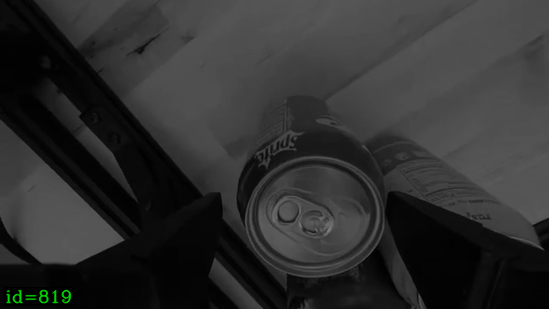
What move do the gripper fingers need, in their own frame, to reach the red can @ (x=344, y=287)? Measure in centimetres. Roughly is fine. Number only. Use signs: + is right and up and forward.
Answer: 2, -5, 1
